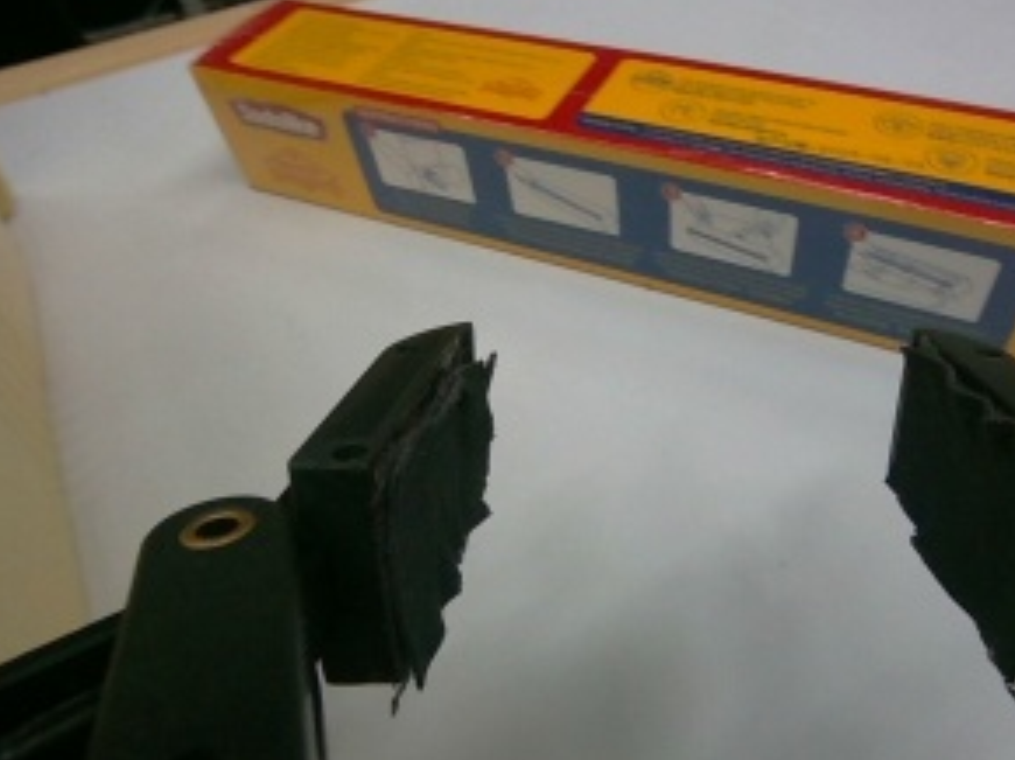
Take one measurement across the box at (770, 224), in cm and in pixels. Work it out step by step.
Real span ~ 7.1 cm
Edges: (757, 308), (794, 77)
Span in the image = sqrt((794 - 757)**2 + (308 - 77)**2) = 234 px
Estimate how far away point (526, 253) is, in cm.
26.3
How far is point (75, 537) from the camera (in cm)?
19.6
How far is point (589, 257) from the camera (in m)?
0.253
